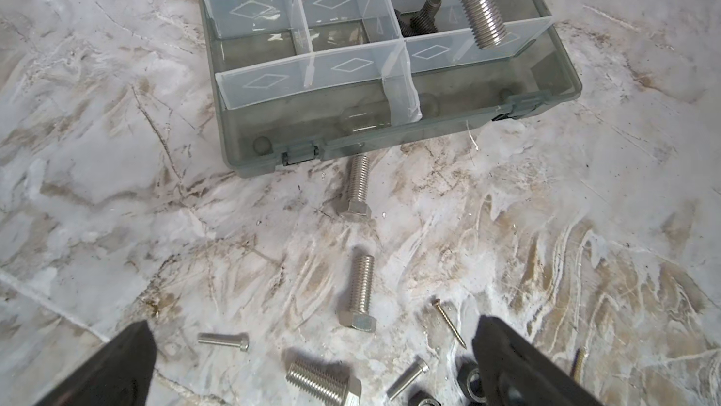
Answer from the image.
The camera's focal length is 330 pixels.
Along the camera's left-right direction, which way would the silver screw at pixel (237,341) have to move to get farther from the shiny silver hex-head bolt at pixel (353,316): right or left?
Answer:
Left.
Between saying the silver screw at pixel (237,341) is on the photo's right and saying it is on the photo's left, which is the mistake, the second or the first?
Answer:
The first.
